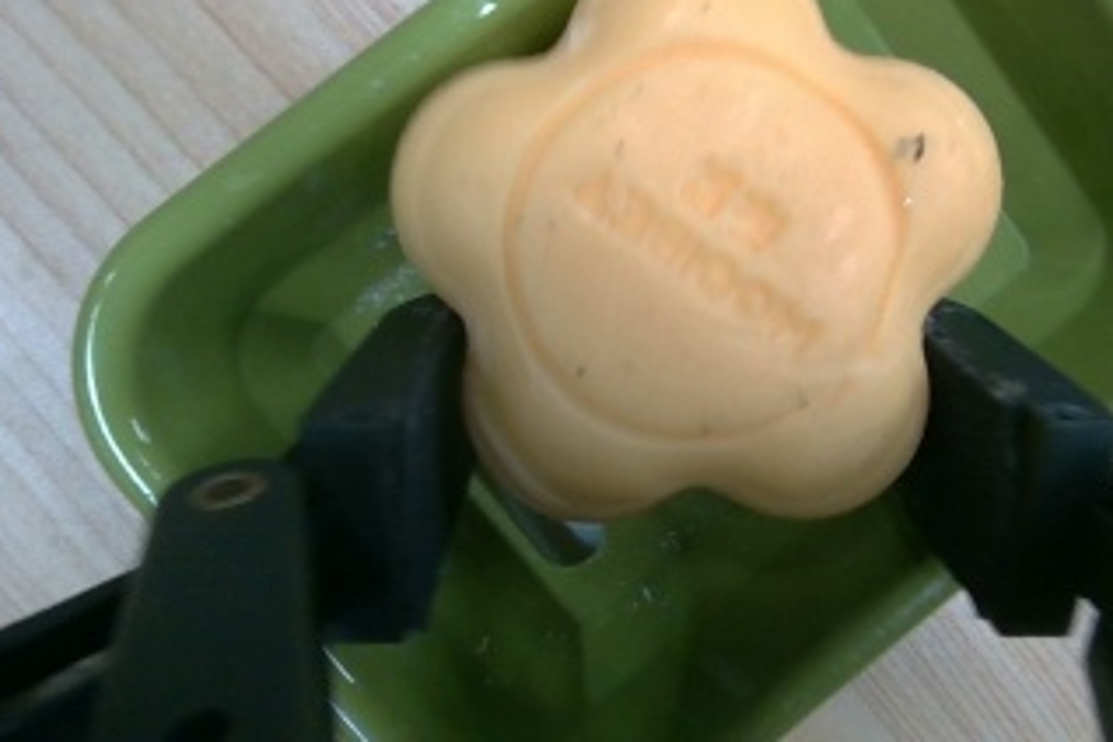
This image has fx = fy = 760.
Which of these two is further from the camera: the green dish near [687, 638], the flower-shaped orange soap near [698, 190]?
Farther: the green dish
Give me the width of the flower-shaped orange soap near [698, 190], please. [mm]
About 57 mm, judging by the image.
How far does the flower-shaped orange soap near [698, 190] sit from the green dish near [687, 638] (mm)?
About 68 mm.
